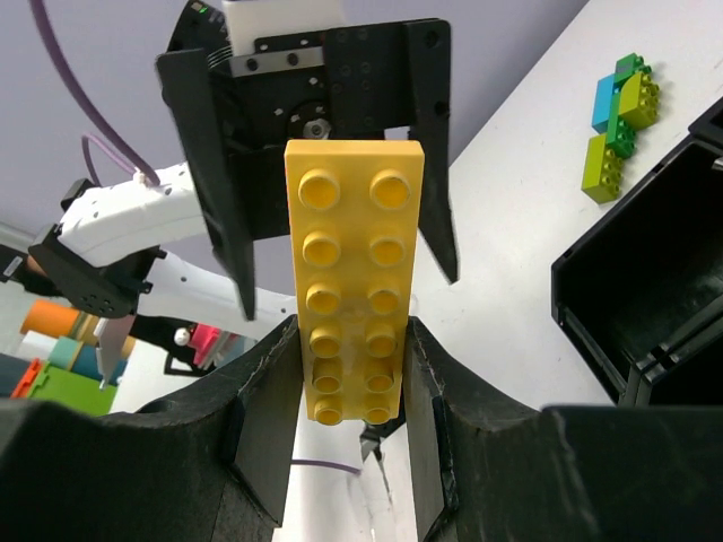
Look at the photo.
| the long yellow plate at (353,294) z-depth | 12 cm. |
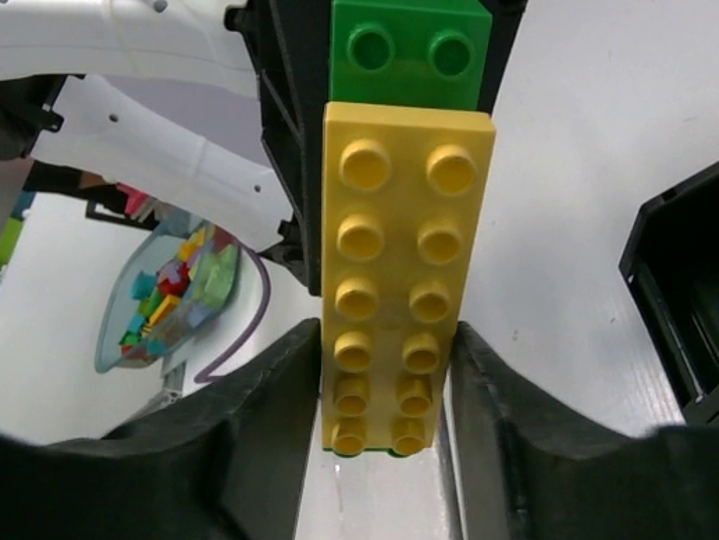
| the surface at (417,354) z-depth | 13 cm. |
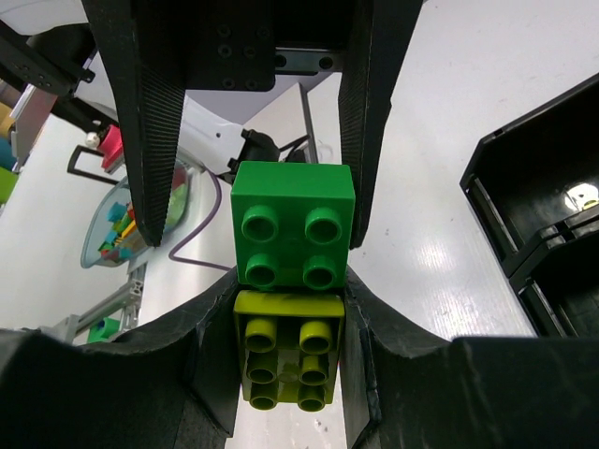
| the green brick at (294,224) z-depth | 10 cm. |
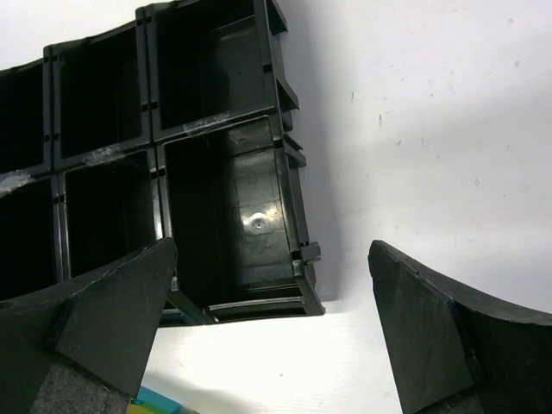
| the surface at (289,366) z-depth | 33 cm. |
